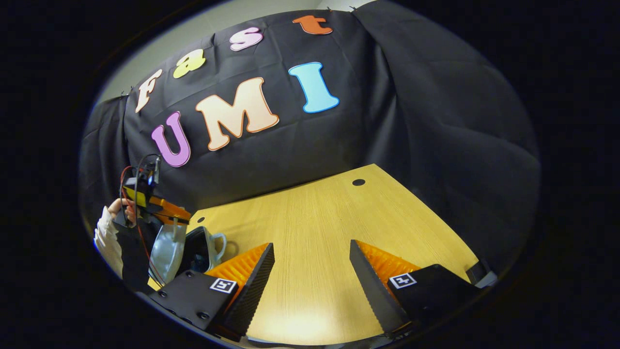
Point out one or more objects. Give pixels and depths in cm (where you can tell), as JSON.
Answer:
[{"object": "bare table", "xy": [329, 218], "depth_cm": 49.2}, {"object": "lid", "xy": [169, 249]}]

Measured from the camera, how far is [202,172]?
0.645 metres

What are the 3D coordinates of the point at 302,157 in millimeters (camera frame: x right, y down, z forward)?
(-35, -118, 702)

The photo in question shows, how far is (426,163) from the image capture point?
677 mm

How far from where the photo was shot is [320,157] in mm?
716

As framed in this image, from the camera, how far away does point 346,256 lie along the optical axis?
34.0 cm

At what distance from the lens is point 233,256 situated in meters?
0.406

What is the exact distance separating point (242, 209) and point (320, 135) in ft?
1.744

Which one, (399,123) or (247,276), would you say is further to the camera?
(399,123)

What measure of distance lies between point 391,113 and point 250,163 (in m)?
0.782

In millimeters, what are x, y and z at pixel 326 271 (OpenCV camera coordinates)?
(40, 249, 312)

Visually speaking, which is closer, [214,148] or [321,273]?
[321,273]

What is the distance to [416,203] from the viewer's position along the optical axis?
0.406 meters

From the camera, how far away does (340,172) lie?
76.3 centimetres

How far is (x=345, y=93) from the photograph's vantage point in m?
0.617

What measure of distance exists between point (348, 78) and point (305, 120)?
0.343m

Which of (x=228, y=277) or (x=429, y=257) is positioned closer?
(x=228, y=277)

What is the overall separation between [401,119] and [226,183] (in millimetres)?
1014
